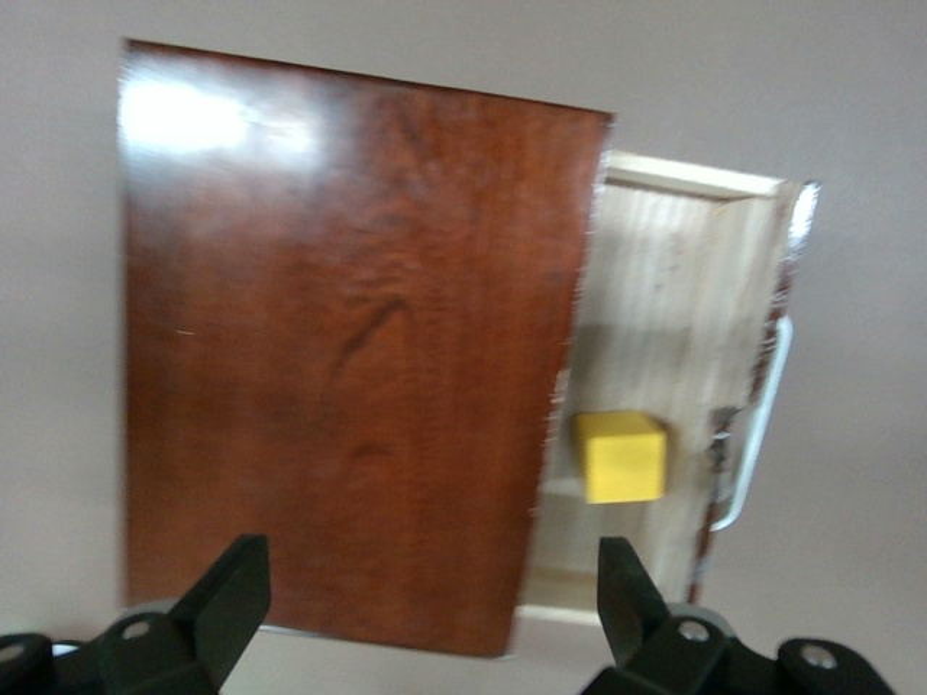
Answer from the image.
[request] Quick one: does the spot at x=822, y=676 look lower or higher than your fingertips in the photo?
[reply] Lower
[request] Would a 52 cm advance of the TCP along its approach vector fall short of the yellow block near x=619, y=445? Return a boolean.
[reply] False
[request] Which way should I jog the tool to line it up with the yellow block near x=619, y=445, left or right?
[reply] Right!
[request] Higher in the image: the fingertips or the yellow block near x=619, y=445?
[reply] The yellow block near x=619, y=445
